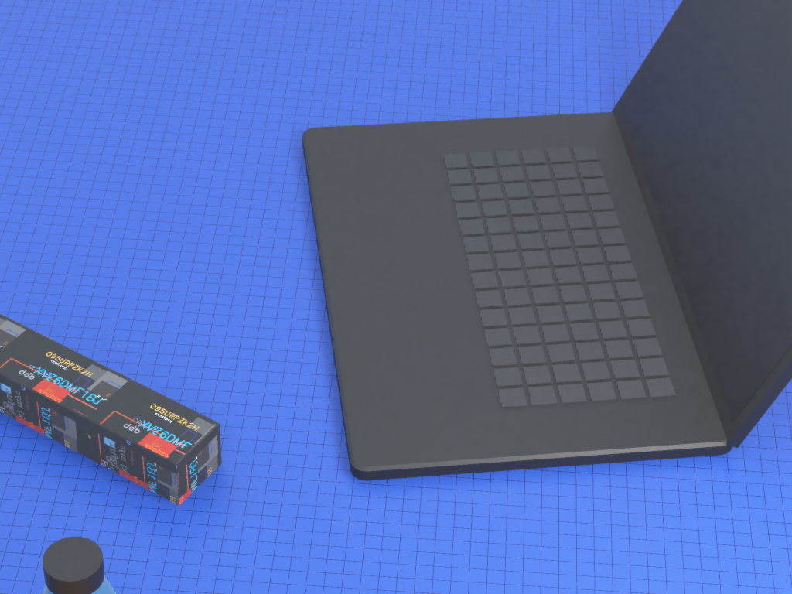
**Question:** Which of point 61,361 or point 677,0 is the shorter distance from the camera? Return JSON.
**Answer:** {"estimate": "point 61,361"}

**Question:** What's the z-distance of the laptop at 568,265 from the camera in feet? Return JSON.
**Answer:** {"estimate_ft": 4.5}

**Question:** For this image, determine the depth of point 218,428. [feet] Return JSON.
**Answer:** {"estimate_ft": 4.0}

